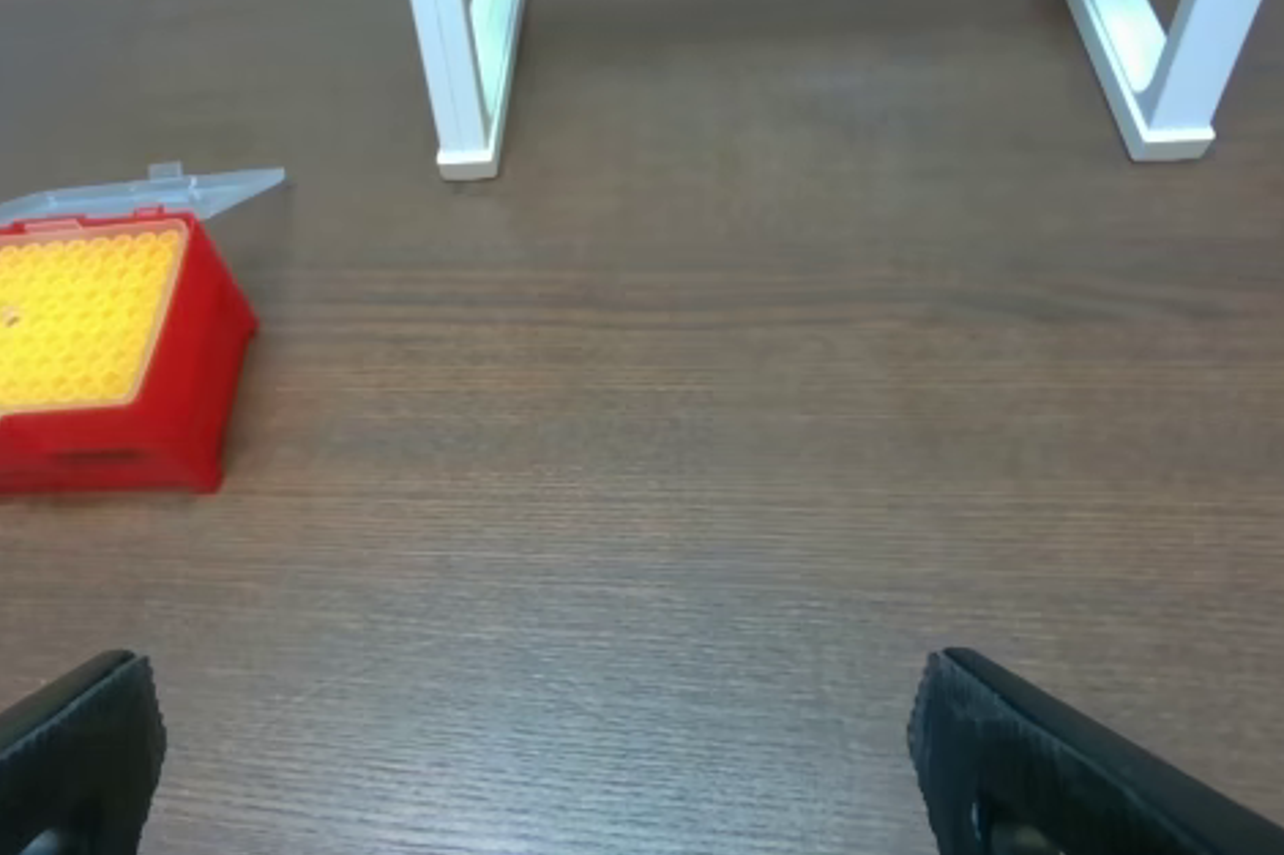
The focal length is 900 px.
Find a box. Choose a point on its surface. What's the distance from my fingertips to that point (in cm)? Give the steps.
Where the fingertips would meet: pixel (536, 704), depth ≈ 9.7 cm
Box: pixel (31, 370), depth ≈ 29.6 cm
Forward = object depth − fingertip depth = 29.6 − 9.7 = 19.9 cm
Right of the fingertips ≈ -16.7 cm
Down from the fingertips ≈ -4.0 cm
Straight-line distance = √(forward² + right² + down²) = √(19.9² + (-16.7)² + (-4.0)²) = 26.3 cm
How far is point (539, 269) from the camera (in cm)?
36.7
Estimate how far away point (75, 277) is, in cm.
31.9
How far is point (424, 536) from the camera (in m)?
0.307
